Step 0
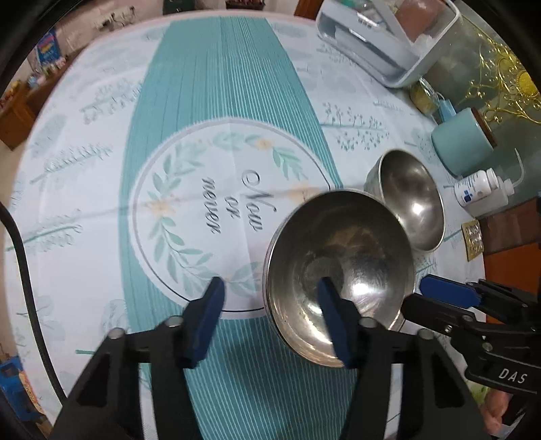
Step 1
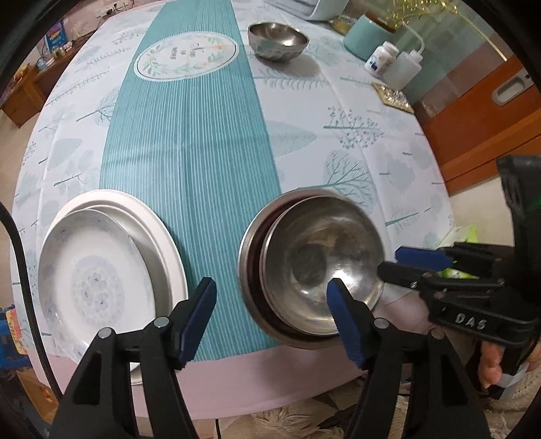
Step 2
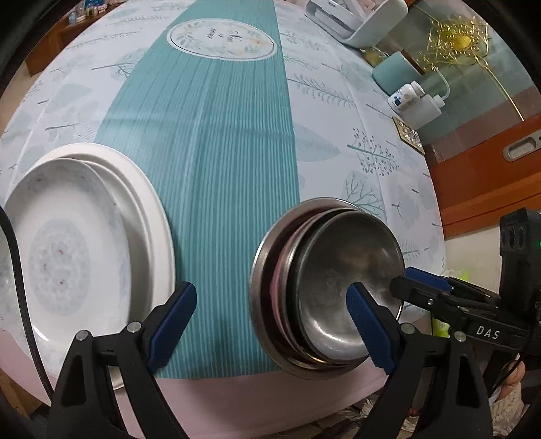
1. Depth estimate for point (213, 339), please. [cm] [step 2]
About 15.2cm.
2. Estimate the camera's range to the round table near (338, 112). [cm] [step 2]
28.1cm or so.
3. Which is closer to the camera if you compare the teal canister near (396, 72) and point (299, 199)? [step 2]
Point (299, 199) is closer.
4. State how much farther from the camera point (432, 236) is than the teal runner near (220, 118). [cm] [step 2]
By about 11.5cm.
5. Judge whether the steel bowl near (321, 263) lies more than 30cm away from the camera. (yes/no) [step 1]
no
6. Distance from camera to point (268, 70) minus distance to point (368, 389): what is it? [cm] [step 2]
Point (268, 70) sits 5.4cm further back.
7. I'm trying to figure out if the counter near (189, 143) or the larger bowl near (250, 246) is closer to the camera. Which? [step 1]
The larger bowl, by the look of it.
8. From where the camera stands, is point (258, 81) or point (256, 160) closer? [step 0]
Point (256, 160), I think.
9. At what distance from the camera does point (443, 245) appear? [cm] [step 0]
It's roughly 23.1cm from the lens.
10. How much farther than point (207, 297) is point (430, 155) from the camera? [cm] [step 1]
Around 23.4cm, I think.
